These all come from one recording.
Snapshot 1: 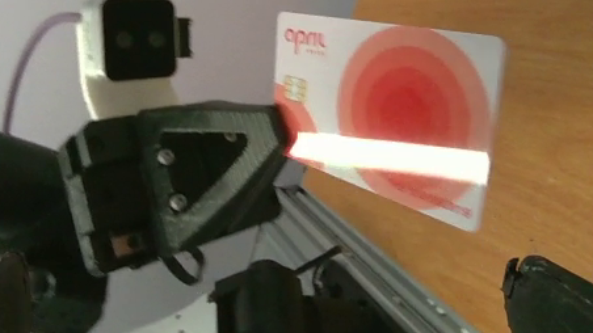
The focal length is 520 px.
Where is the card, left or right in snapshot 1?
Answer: Right
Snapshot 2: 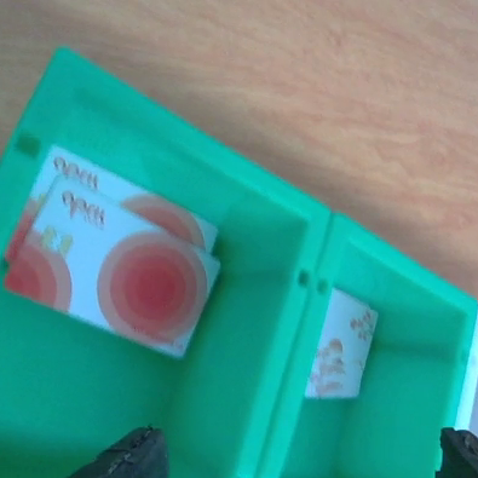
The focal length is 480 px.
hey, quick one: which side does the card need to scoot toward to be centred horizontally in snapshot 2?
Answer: Right
